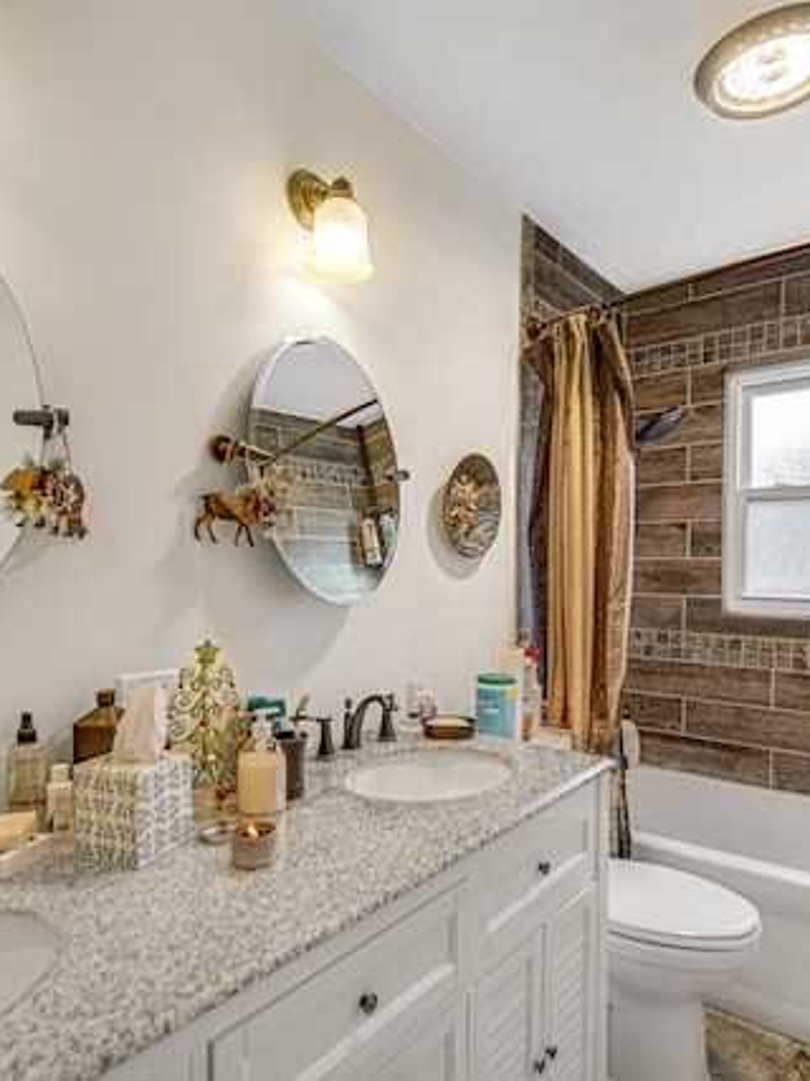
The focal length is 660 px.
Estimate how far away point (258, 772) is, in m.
1.132
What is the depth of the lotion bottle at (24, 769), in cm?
102.1
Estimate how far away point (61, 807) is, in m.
1.006
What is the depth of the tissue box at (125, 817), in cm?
94.2
